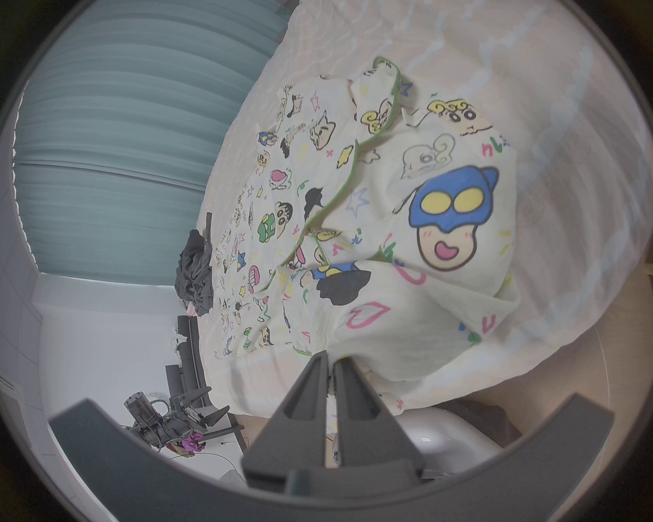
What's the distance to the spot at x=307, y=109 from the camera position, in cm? Roughly 19.8cm.
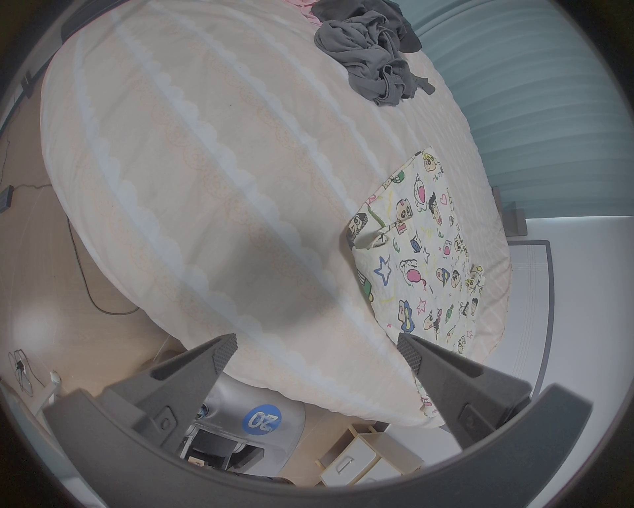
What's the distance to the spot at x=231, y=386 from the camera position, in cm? Roughly 27.8cm.
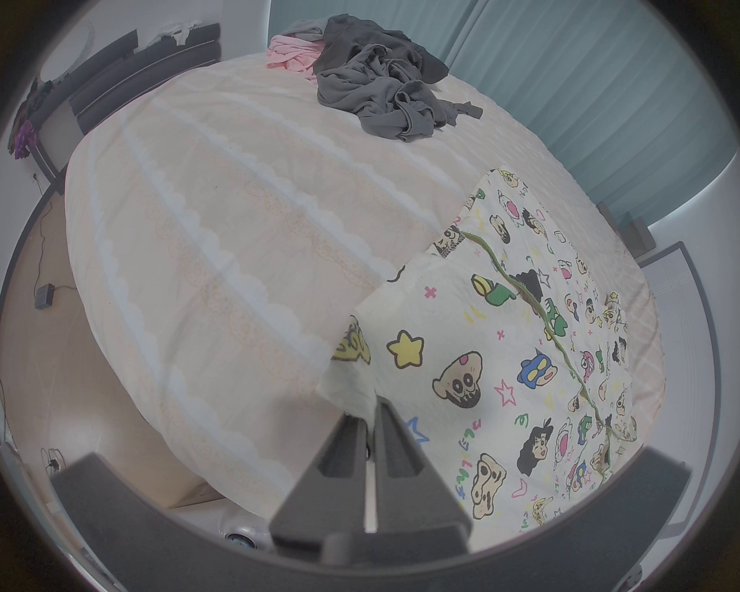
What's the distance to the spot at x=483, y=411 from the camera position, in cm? Roughly 12.3cm.
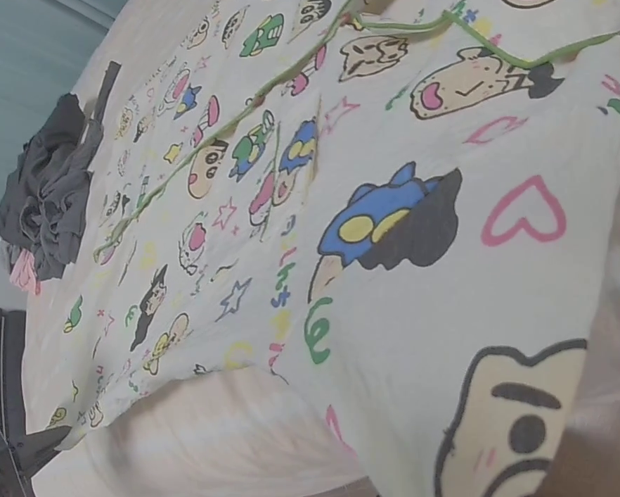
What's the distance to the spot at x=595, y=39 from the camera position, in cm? Roughly 10.6cm.
